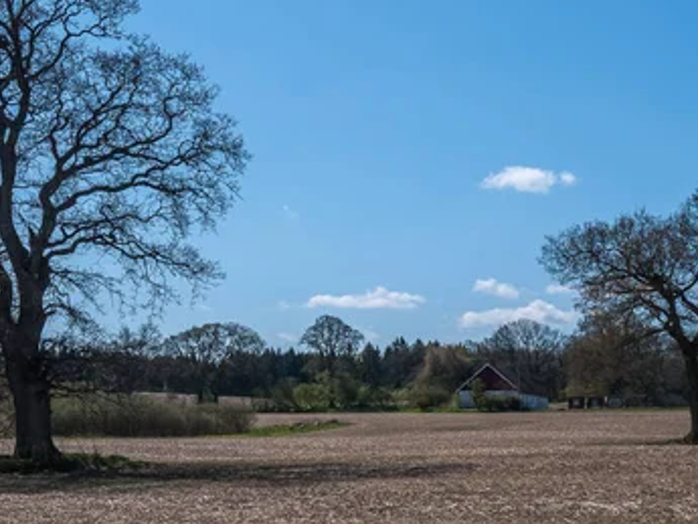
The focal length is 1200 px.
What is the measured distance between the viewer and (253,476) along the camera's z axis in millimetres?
29943

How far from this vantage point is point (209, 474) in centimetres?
3126

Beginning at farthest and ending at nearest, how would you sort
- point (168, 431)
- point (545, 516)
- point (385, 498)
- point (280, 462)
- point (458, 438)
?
point (168, 431)
point (458, 438)
point (280, 462)
point (385, 498)
point (545, 516)

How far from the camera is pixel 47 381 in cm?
3179

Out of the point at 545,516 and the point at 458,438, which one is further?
the point at 458,438

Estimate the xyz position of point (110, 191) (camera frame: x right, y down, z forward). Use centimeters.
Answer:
(-664, -197, 3312)

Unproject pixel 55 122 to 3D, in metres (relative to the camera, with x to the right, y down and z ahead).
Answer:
(-7.97, -3.80, 32.25)

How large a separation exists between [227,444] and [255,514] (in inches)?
1426

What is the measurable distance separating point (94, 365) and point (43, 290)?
2828 mm

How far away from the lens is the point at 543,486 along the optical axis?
955 inches

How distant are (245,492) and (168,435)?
144 ft

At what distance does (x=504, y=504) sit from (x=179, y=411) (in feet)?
164

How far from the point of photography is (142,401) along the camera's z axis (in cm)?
6503

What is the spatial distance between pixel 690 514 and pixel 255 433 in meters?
55.4

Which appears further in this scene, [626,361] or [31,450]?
[626,361]

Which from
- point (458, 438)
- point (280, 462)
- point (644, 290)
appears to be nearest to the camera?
point (280, 462)

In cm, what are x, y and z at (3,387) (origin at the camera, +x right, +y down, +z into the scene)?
(-963, 350, 3288)

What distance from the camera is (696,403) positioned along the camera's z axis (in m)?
46.3

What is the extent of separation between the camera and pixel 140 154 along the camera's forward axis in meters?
33.0

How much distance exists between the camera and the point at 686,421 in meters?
70.9

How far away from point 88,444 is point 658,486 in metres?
35.2

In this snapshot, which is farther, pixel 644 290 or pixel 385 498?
pixel 644 290

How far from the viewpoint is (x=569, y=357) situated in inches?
1908
